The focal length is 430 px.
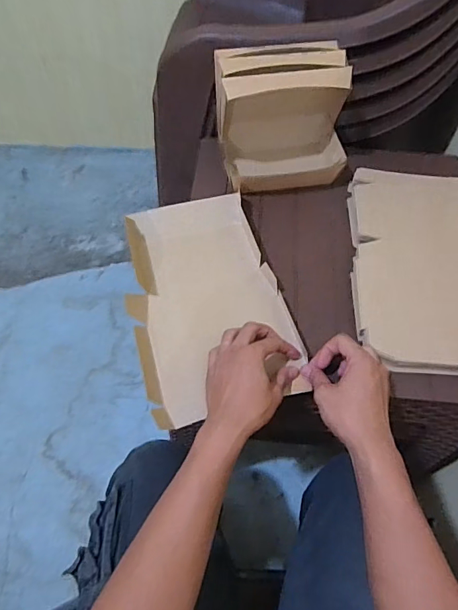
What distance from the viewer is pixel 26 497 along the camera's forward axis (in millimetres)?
985

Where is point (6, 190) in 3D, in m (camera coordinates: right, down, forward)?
(-0.758, -0.390, 1.464)

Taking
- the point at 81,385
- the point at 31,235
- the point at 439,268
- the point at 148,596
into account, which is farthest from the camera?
the point at 31,235

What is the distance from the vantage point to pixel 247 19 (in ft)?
3.421

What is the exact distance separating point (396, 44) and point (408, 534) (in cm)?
66.2

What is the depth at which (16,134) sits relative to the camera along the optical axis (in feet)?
5.155

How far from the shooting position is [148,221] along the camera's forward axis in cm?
63.2

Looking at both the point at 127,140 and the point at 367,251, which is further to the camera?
the point at 127,140

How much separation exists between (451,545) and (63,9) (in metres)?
1.608

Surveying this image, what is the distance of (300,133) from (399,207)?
0.716 feet

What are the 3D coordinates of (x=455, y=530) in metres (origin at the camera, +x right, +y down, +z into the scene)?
(0.396, 0.395, 0.751)

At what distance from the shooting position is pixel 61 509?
97.9cm

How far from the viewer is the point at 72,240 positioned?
1.393m

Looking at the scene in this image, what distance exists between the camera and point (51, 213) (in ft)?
4.719

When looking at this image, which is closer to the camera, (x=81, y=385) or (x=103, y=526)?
(x=103, y=526)

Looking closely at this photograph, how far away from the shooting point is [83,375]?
1155mm

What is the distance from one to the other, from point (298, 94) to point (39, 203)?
1072 millimetres

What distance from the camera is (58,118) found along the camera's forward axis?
4.999ft

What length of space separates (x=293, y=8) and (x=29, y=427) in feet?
3.954

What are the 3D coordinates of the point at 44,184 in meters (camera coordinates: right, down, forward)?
(-0.642, -0.418, 1.492)

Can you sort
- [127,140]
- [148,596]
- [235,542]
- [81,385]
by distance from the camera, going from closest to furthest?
[148,596]
[235,542]
[81,385]
[127,140]

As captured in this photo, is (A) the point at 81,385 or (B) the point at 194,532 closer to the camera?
(B) the point at 194,532

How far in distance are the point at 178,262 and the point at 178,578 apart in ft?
1.269
